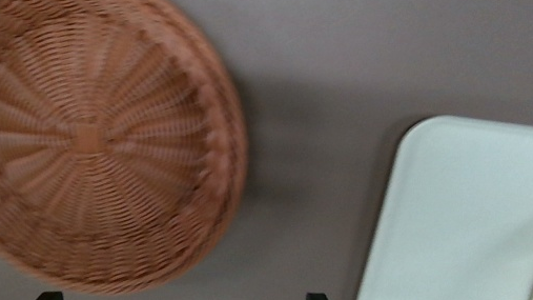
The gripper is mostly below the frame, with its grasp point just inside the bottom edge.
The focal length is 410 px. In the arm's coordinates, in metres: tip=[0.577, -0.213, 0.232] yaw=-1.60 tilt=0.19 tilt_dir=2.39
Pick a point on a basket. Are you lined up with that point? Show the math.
Basket: at (83, 134)
Where the gripper would land: (230, 164)
Offset right in the picture ≈ -0.144 m
Offset up in the picture ≈ 0.012 m
Picture right, in the arm's axes = (cos(yaw), sin(yaw)) = (cos(-1.60), sin(-1.60)) = (-0.029, -1.000)
Picture up, in the arm's axes = (-sin(yaw), cos(yaw)) = (1.000, -0.029)
Move = offset right · picture right + offset up · picture up = -0.144 · (-0.029, -1.000) + 0.012 · (1.000, -0.029) = (0.016, 0.144) m
Target = tip + move = (0.577, -0.213) + (0.016, 0.144) = (0.593, -0.069) m
Length of the move = √(0.016² + 0.144²) = 0.145 m
Lined up (within 0.02 m)? 0.145 ≥ 0.02, so no
